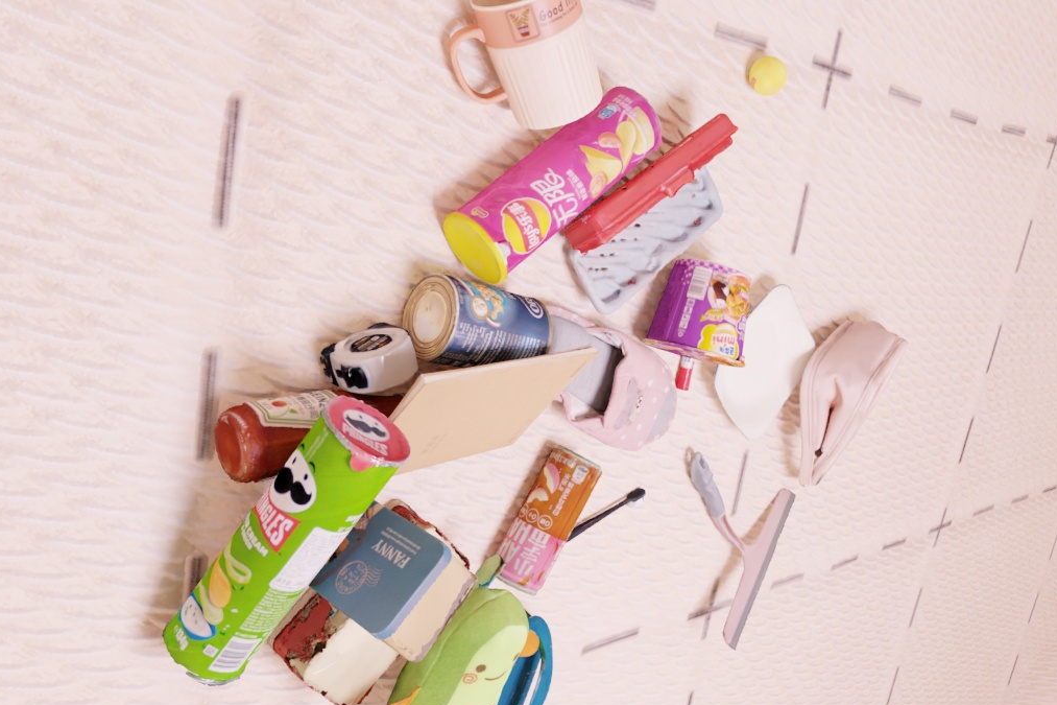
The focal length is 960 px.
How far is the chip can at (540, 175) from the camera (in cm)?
84.0
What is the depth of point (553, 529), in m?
0.948
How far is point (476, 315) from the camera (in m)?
0.787
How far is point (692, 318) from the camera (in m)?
0.971
